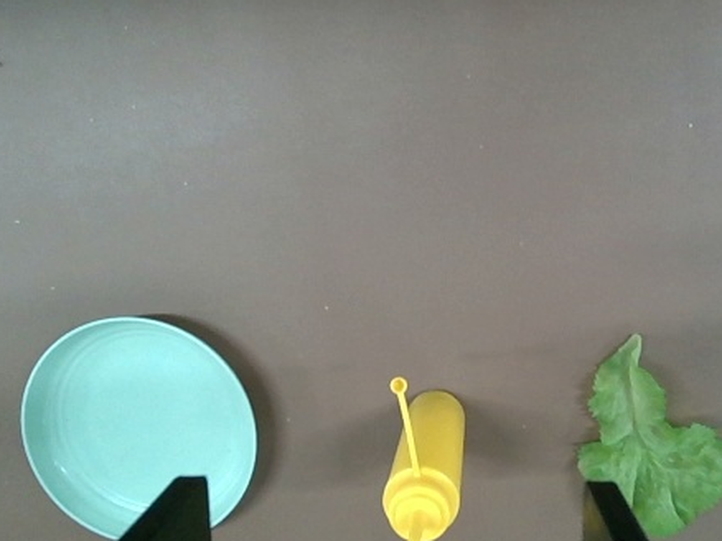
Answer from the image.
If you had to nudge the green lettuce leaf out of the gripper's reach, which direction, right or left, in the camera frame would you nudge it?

right

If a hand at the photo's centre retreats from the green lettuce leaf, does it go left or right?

left

